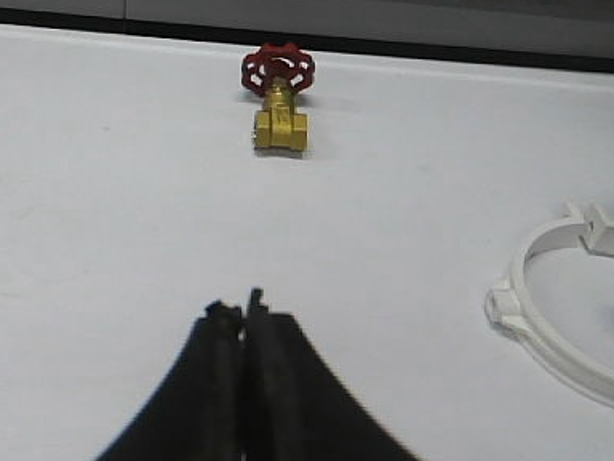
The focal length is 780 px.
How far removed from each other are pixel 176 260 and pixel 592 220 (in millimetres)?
258

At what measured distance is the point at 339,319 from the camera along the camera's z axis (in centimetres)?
43.2

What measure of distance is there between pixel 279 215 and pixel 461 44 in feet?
0.812

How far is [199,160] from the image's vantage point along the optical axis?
505mm

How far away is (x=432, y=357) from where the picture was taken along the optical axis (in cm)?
42.5

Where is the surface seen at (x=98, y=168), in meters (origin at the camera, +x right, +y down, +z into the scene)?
(-0.131, -0.039, 0.483)

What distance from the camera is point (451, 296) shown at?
1.502ft

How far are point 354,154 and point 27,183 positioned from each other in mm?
215

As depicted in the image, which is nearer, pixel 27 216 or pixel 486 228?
pixel 27 216

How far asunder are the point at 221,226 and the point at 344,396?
1.228 feet

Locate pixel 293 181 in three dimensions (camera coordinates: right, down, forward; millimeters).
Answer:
(-9, -31, 505)

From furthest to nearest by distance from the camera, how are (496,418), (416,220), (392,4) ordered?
(392,4) → (416,220) → (496,418)

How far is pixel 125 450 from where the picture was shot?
8.1 cm

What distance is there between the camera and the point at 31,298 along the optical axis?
0.404 meters

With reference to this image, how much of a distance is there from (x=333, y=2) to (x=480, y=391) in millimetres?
318

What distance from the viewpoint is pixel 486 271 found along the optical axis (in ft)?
1.566

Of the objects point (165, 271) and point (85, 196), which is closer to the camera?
point (165, 271)

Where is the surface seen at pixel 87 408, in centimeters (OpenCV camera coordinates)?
(-10.3, 8.4, 36.6)

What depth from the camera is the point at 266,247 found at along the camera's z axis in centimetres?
46.0

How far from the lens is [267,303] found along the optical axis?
431 mm

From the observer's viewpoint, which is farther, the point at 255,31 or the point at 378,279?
the point at 255,31

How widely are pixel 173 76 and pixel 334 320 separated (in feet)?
0.785

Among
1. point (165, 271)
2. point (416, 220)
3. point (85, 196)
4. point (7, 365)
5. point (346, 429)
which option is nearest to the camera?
point (346, 429)
